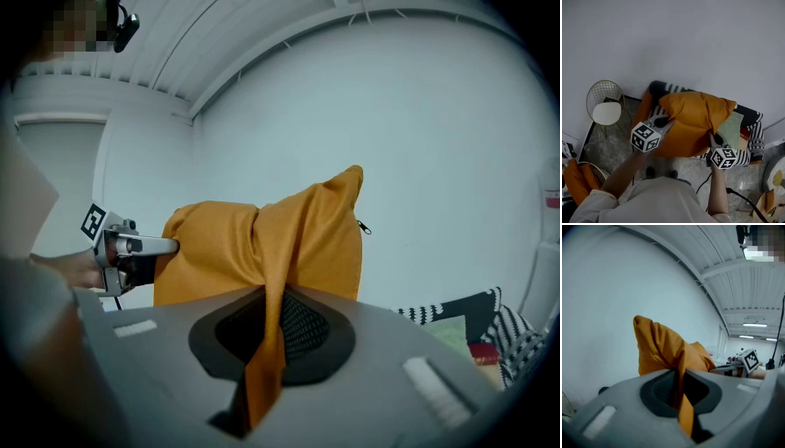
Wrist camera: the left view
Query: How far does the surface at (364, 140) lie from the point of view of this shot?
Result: 0.57 m
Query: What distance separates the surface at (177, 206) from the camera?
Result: 1.20 m
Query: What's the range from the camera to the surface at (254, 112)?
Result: 0.92 m
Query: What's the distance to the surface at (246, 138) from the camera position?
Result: 0.98 m
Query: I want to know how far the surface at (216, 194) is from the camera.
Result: 1.22 m
